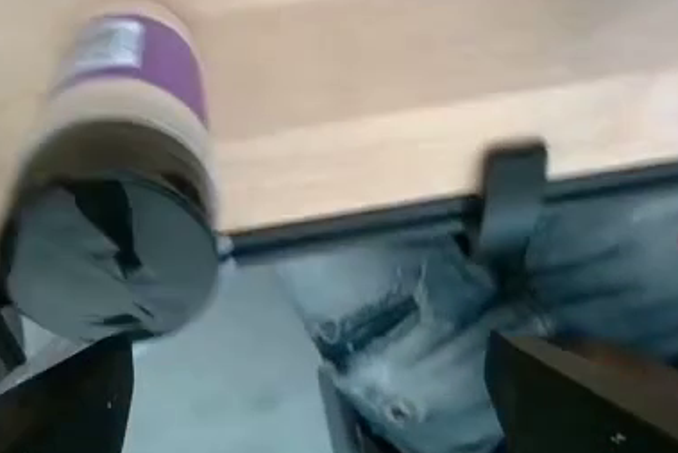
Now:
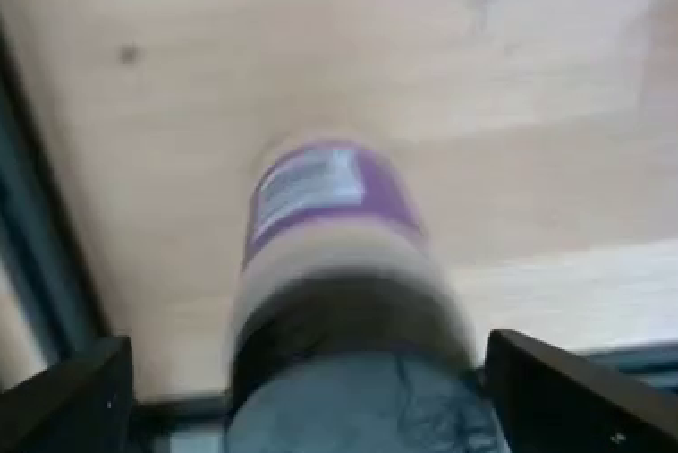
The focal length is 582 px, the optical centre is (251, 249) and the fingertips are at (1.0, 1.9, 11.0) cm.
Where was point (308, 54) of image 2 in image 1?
out of view
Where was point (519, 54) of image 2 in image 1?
out of view
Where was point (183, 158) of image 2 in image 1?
out of view
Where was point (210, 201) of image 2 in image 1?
[18, 78]
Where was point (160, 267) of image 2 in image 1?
out of view
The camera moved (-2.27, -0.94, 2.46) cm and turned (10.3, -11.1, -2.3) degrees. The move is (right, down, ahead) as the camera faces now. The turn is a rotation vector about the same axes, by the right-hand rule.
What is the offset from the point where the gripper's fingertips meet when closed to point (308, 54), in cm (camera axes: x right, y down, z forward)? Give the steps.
In image 1: out of view, so can't triangulate
Depth by eye ≈ 17.2 cm
Right of the camera = (x - centre x) * depth / focal length = (308 - 251) * 17.2 / 582 = 1.7 cm
Down from the camera = (y - centre y) * depth / focal length = (54 - 249) * 17.2 / 582 = -5.8 cm
From the fingertips = (right, down, depth) - fingertips = (1.7, -5.8, 17.2) - (1.0, 1.9, 11.0) = (0.7, -7.7, 6.2) cm
If I closed now, would that point be between the fingertips? no
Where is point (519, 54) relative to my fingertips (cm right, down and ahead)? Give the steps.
In image 1: out of view, so can't triangulate
Depth by eye ≈ 16.8 cm
Right of the camera = (x - centre x) * depth / focal length = (519 - 251) * 16.8 / 582 = 7.7 cm
Down from the camera = (y - centre y) * depth / focal length = (54 - 249) * 16.8 / 582 = -5.6 cm
From the fingertips = (right, down, depth) - fingertips = (7.7, -5.6, 16.8) - (1.0, 1.9, 11.0) = (6.7, -7.5, 5.8) cm
If I closed now, would that point be between the fingertips? no
